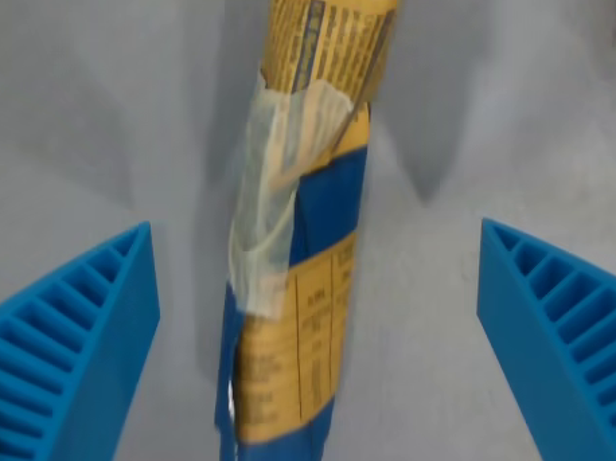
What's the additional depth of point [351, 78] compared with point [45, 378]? 2.7 inches
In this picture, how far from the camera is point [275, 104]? 7.0 inches
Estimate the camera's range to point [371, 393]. 9.8 inches
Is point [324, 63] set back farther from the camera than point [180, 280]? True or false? false
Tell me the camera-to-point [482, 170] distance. 8.7 inches
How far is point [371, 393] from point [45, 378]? 6.0 inches
